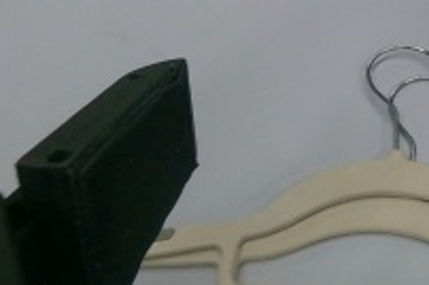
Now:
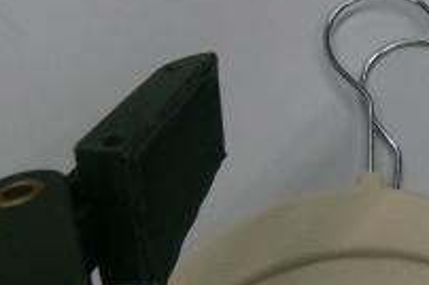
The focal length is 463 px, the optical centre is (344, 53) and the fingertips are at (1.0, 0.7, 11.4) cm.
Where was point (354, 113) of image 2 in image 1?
[385, 119]
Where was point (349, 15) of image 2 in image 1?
[382, 60]
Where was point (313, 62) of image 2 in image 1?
[358, 88]
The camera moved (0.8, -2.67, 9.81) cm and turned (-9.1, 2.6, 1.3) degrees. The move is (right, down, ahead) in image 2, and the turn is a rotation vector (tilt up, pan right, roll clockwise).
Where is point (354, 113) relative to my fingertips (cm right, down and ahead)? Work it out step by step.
In image 1: (385, 119)
Lens distortion: small
With the camera's turn undone = (385, 119) rotated by (9.1, -2.6, -1.3) degrees = (364, 44)
Shift in y = 44 - 113 = -69 px
Pixels from centre = 44 - 53 = -9 px
Depth = (focal length × move down - pixels from centre × move ahead) / shift = (463 × (-2.67) - (-9) × 9.81) / (-69) = (-1236.21 - (-88.29)) / (-69) = -1147.92 / (-69) = 16.6 cm
Right of the camera = (x - centre x) × depth / focal length = (354 - 344) × 16.6 / 463 = 0.4 cm
Down from the camera = (y - centre y) × depth / focal length = (113 - 53) × 16.6 / 463 = 2.2 cm
Offset = (right, down, depth) - fingertips = (0.4, 2.2, 16.6) - (1.0, 0.7, 11.4) = (-0.6, 1.5, 5.2) cm
If I closed now, would that point be between the fingertips? no
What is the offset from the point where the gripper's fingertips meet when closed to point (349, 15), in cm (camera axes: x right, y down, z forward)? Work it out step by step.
In image 1: (382, 60)
Lens distortion: small
With the camera's turn undone = (382, 60) rotated by (9.1, -2.6, -1.3) degrees = (360, -15)
Shift in y = -15 - 15 = -30 px
Pixels from centre = -15 - 53 = -68 px
Depth = (focal length × move down - pixels from centre × move ahead) / shift = (463 × (-2.67) - (-68) × 9.81) / (-30) = (-1236.21 - (-667.08)) / (-30) = -569.13 / (-30) = 19.0 cm
Right of the camera = (x - centre x) × depth / focal length = (349 - 344) × 19.0 / 463 = 0.2 cm
Down from the camera = (y - centre y) × depth / focal length = (15 - 53) × 19.0 / 463 = -1.6 cm
Offset = (right, down, depth) - fingertips = (0.2, -1.6, 19.0) - (1.0, 0.7, 11.4) = (-0.8, -2.3, 7.6) cm
If I closed now, would that point be between the fingertips? no
